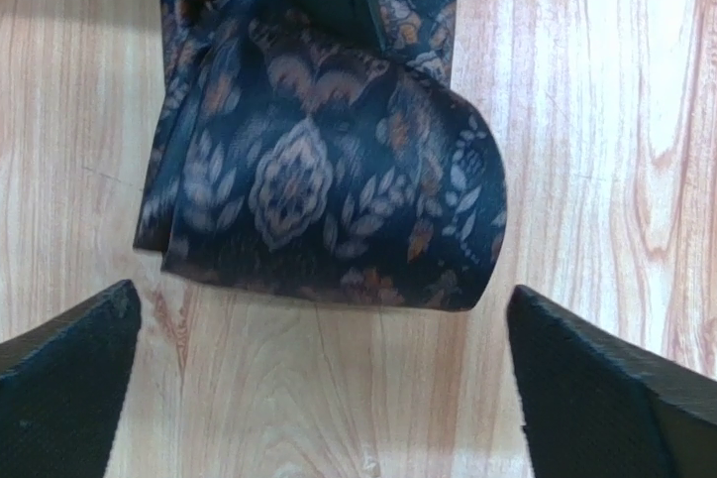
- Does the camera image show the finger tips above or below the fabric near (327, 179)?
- below
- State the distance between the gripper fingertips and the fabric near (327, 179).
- 3.7 cm
